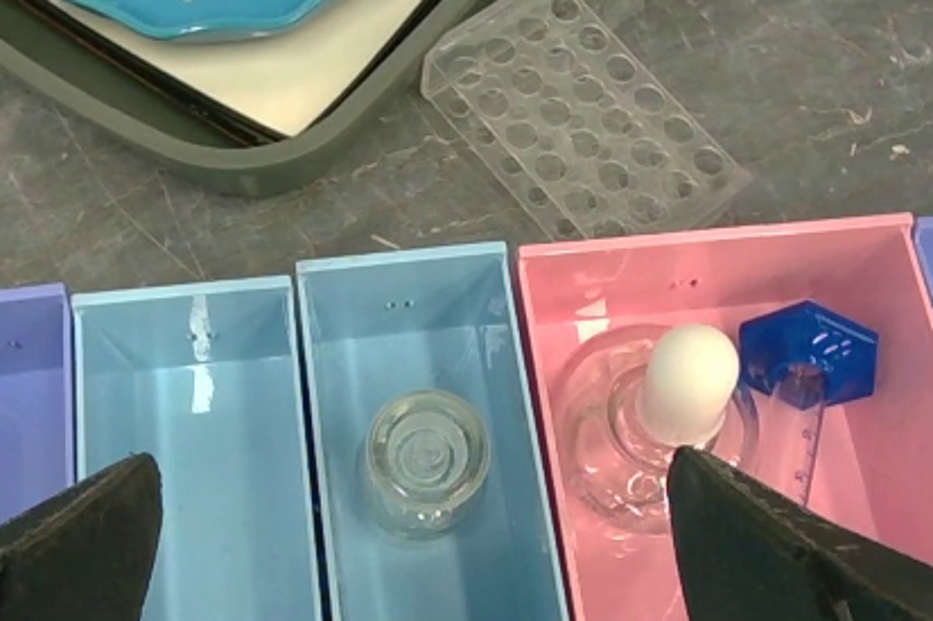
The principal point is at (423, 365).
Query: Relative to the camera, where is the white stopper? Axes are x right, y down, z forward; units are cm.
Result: (8.0, 0.6, 26.5)
